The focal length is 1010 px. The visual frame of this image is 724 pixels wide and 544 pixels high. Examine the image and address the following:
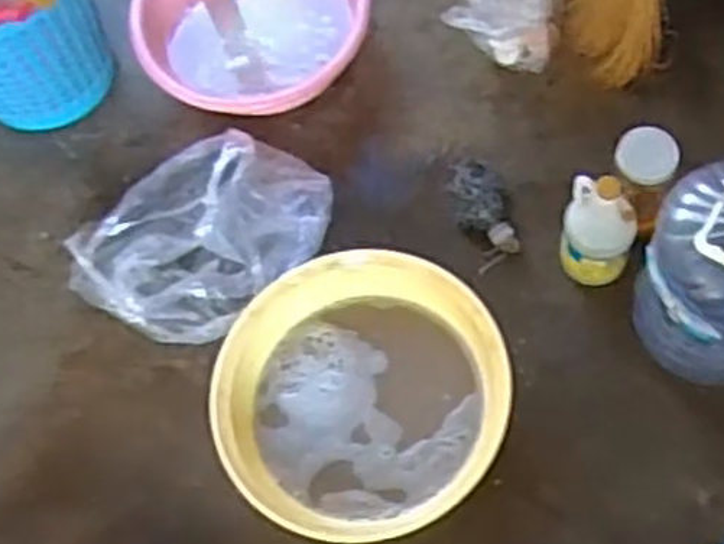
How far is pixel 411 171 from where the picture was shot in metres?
1.351

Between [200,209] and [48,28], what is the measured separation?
0.283 metres

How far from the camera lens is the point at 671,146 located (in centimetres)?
114.5

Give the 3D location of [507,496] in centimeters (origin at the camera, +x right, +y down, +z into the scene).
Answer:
(17.3, 26.6, 118.8)

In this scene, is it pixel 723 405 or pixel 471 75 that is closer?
pixel 723 405

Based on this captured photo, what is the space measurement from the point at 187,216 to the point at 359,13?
0.360 m

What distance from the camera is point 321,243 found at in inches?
52.15

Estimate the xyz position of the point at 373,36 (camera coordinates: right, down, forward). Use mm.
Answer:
(17, -338, 1456)

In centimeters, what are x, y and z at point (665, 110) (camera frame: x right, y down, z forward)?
(42.1, -22.4, 135.8)

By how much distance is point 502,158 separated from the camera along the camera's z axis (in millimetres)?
1341

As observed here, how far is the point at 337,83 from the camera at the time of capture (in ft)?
4.635

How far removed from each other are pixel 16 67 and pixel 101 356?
374mm

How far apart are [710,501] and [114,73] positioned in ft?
3.198

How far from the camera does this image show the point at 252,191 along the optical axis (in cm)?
131.4

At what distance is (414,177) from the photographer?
1.347 metres

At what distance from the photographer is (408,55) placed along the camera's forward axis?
1.421 meters

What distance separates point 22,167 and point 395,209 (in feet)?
1.678

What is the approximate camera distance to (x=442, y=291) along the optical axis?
1156 millimetres

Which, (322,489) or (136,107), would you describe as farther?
(136,107)

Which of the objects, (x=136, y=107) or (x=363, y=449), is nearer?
(x=363, y=449)

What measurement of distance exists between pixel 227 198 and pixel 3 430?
39.0 centimetres
